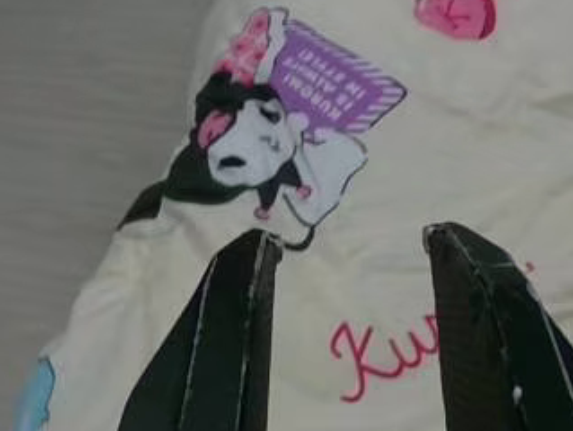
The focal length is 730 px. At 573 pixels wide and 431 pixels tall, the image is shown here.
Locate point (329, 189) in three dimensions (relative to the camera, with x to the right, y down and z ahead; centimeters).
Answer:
(3.1, -1.9, 51.4)

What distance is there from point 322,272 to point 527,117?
19.3cm

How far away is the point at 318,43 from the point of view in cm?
59.1

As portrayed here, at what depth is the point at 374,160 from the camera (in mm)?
522

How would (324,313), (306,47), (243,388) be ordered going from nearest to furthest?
1. (243,388)
2. (324,313)
3. (306,47)

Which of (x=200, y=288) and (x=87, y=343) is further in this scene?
(x=87, y=343)

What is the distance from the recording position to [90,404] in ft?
1.498

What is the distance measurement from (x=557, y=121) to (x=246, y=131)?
0.229 metres

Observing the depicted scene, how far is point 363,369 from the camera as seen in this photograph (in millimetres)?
435

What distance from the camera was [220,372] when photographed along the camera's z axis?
78mm

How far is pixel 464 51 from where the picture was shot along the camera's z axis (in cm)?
56.6

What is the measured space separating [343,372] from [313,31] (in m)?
0.296

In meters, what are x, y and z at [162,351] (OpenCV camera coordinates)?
(-0.014, 0.015, 0.083)

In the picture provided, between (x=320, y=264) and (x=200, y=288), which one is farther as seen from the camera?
(x=320, y=264)

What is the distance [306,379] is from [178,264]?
0.409ft

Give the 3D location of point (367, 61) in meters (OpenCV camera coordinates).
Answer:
(0.065, -0.121, 0.573)

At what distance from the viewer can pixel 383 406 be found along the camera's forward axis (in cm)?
42.0

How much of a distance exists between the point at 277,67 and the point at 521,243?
0.785 ft

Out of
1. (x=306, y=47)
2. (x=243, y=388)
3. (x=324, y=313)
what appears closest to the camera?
(x=243, y=388)

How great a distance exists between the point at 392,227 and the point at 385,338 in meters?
0.081

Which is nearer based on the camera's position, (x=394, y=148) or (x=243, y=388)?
(x=243, y=388)

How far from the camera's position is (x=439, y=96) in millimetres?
547

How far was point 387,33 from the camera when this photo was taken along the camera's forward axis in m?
0.587
